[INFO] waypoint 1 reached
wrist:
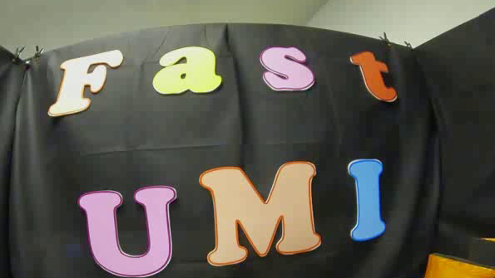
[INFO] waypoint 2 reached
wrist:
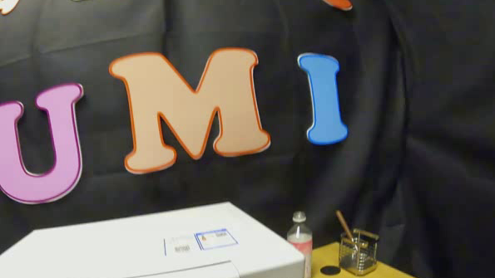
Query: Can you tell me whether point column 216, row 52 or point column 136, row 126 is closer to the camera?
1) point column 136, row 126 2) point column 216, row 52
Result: 1
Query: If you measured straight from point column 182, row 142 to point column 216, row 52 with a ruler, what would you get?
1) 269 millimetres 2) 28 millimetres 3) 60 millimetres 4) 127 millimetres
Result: 1
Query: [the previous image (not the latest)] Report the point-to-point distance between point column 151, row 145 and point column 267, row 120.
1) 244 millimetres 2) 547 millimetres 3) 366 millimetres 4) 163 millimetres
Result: 3
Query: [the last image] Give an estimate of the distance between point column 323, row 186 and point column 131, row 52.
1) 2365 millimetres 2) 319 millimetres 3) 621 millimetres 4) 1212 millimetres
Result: 3
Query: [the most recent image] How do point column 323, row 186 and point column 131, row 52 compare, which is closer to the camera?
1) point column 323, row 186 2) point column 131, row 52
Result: 2
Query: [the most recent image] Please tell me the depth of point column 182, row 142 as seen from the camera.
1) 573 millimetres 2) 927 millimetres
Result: 1
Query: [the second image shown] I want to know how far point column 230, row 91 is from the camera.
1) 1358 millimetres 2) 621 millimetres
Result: 2
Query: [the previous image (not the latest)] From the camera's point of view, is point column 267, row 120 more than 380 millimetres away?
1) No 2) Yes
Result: 2
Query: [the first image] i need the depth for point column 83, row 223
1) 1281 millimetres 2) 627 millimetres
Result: 2
